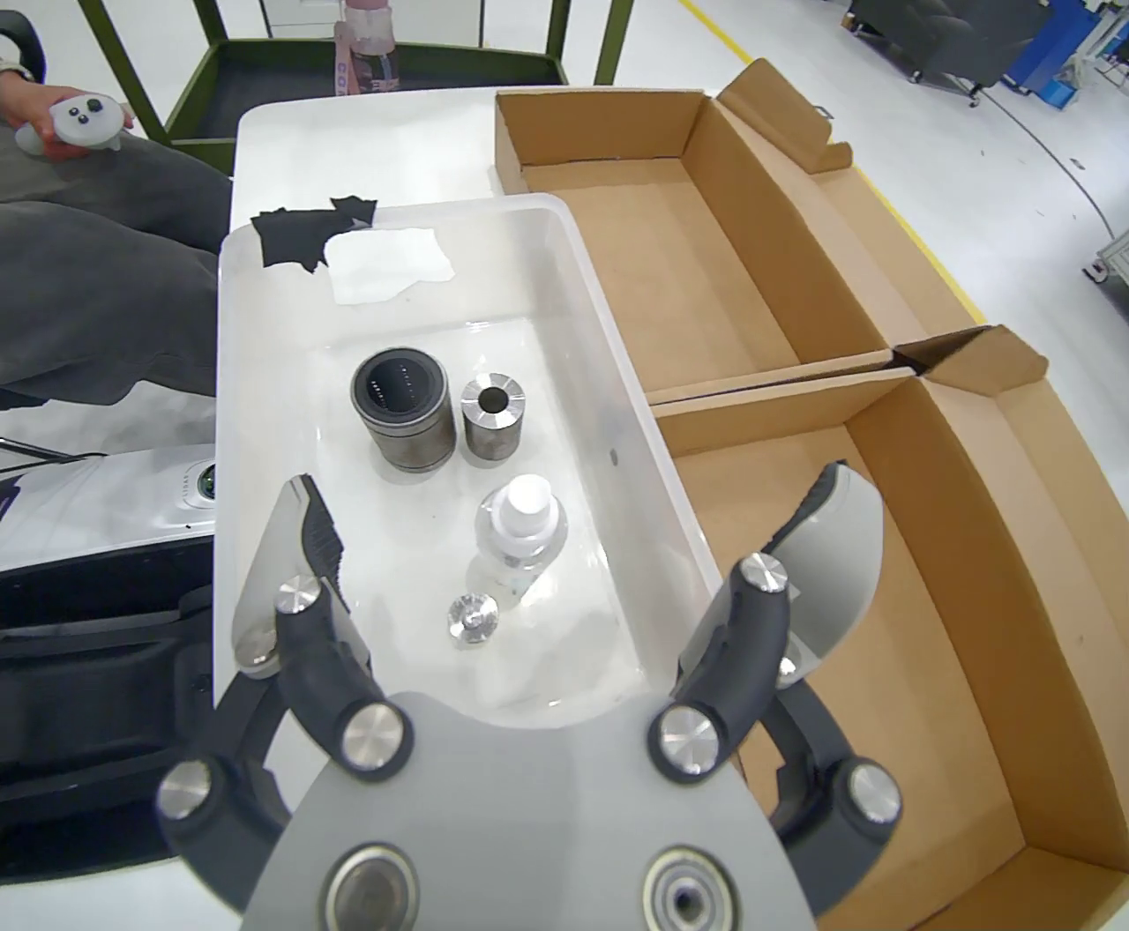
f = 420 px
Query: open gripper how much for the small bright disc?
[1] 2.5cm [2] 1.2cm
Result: 1
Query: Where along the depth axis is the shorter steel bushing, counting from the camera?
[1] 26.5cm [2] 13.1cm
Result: 1
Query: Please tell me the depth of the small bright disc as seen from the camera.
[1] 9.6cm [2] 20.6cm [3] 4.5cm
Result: 2
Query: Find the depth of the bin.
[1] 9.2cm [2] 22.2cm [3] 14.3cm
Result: 2
